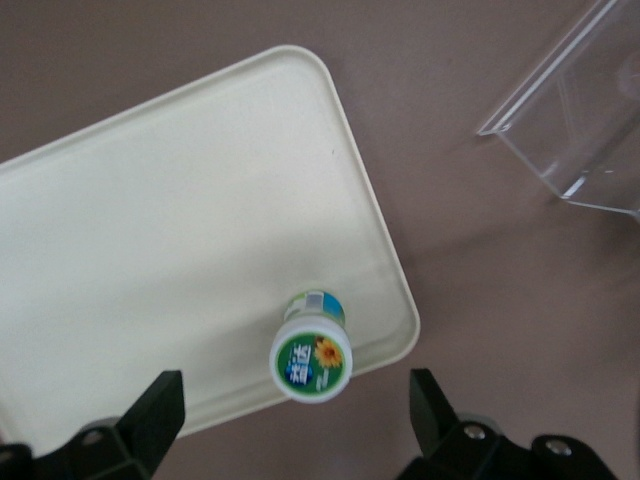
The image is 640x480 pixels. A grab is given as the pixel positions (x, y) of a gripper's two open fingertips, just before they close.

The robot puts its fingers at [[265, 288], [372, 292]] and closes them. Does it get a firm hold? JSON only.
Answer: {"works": false, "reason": "slips"}

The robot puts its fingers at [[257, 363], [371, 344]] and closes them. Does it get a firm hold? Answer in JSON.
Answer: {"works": true}

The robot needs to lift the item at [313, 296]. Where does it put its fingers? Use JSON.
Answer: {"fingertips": [[259, 340], [364, 349]]}

